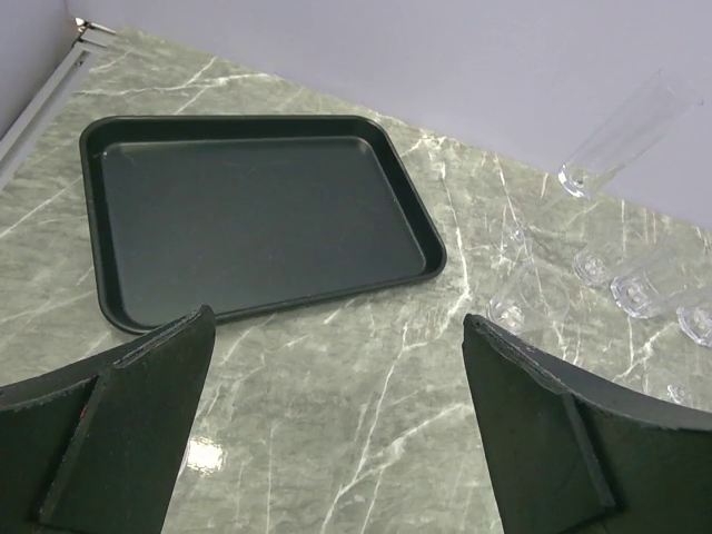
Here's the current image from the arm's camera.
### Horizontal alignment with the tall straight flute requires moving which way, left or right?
right

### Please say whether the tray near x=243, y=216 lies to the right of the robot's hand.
No.

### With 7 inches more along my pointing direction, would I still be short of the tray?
Yes.

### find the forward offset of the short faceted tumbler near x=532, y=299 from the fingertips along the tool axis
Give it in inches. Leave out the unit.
9.1

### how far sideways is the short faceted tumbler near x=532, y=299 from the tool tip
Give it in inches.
8.6 right

